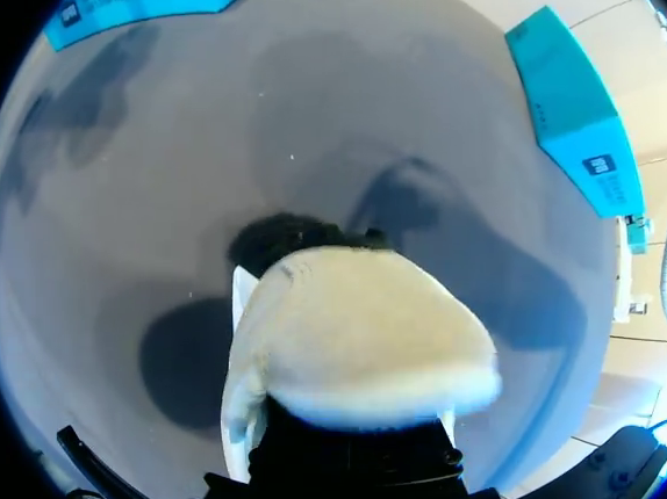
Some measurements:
Q1. Report the depth value at the spot at (372, 127).
A1. ~6.3 inches

Q2. Can you tell how far the spot at (284, 76) is from the camera?
A2. ~5.7 inches

Q3. Need the farther of the spot at (481, 129) and the spot at (217, 340) from the camera.
A3. the spot at (481, 129)

Q4. Estimate depth: the spot at (289, 174).
A4. ~5.7 inches

Q5. What's the camera depth reading for the spot at (449, 173)?
A5. ~6.8 inches

Q6. Checking: how far is the spot at (232, 323) from my camera right now?
A6. ~5.1 inches

